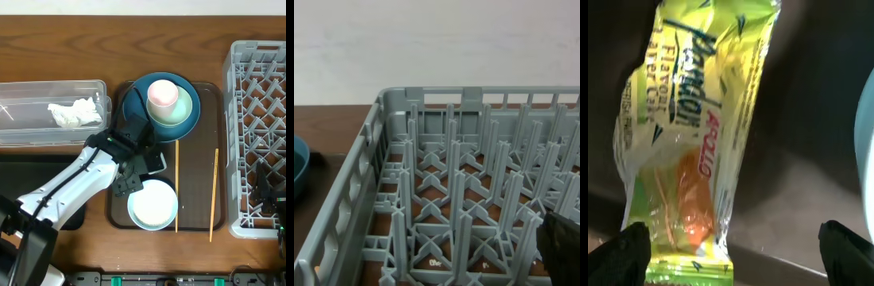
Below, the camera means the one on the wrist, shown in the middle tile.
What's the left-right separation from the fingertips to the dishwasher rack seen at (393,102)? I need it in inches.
1.0 inches left
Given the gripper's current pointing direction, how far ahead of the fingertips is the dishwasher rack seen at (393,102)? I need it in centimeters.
roughly 34.6 centimeters
